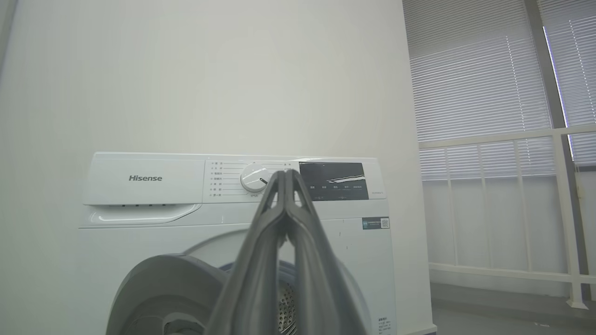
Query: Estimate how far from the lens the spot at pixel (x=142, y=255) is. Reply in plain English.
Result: The spot at pixel (x=142, y=255) lies at roughly 38.4 centimetres from the camera.
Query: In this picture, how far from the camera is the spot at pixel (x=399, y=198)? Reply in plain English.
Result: The spot at pixel (x=399, y=198) appears at a camera distance of 119.6 centimetres.
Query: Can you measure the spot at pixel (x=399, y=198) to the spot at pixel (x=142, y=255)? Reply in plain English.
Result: The actual distance between the spot at pixel (x=399, y=198) and the spot at pixel (x=142, y=255) is close to 114.1 centimetres.
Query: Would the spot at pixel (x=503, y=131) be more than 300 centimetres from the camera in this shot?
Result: no
